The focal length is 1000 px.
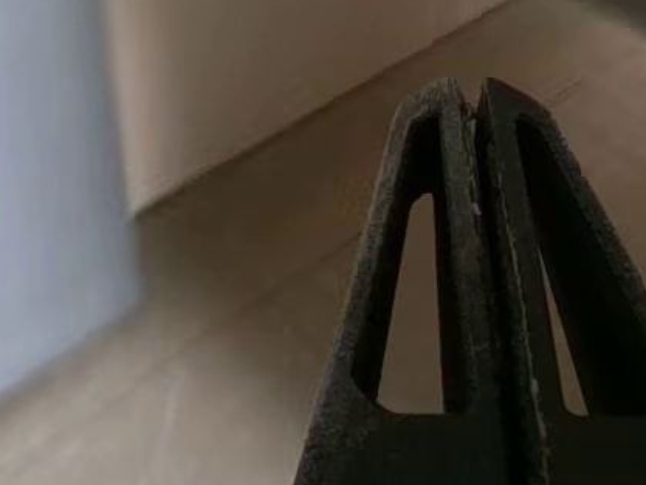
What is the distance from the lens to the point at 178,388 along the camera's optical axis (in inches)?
50.89

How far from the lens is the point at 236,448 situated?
4.086 ft

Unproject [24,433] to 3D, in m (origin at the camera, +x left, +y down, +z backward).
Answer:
(0.356, 0.222, -1.239)

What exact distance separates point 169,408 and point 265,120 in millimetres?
429

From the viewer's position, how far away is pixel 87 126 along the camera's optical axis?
105.6cm

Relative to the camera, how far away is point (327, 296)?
1386mm

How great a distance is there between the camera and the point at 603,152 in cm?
163.8

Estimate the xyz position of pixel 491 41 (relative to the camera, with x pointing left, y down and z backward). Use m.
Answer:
(-0.299, -0.363, -1.760)

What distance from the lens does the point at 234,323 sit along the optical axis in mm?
1359

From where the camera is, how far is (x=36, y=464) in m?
1.217

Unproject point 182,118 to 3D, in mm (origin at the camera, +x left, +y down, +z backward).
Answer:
(186, -164, -1310)

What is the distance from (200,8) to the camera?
1.209m

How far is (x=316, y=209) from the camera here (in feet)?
4.884
